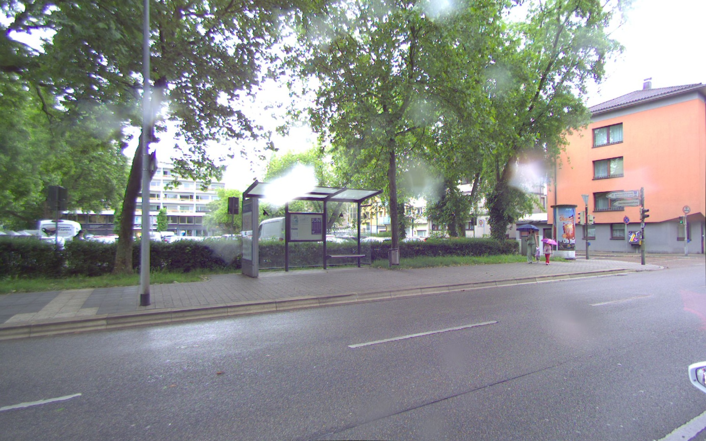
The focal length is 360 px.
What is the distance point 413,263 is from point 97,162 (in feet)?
177

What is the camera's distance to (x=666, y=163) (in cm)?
2807

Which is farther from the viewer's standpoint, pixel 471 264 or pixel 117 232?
pixel 471 264

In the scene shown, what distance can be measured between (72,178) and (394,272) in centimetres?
5396

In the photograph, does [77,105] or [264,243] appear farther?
[264,243]

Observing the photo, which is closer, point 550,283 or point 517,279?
point 550,283

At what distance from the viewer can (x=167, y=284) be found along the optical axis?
8997 mm

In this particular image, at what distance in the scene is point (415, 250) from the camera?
18.5m

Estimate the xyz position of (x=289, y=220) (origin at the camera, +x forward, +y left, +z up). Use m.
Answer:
(12.93, 2.36, 0.08)

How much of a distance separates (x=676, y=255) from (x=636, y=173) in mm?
9230

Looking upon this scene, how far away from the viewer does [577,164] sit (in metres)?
33.5

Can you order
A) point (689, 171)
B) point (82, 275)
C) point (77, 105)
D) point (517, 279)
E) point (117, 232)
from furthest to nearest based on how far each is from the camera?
point (689, 171), point (517, 279), point (117, 232), point (82, 275), point (77, 105)

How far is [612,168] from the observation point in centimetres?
3142

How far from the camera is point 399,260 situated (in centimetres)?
1432

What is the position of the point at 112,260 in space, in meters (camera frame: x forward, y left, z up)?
(10.79, 7.24, -1.08)

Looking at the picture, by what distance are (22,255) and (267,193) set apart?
23.8 ft

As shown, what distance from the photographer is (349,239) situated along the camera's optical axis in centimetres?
1699

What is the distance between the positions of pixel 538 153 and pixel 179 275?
16.3m

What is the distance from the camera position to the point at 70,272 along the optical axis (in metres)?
10.9

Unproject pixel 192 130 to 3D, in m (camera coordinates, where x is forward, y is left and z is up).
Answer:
(15.52, 6.98, 3.83)

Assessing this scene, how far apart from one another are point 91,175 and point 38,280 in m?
49.4

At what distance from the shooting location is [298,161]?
40116 mm

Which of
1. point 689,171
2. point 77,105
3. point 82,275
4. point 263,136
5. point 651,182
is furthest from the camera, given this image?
point 651,182
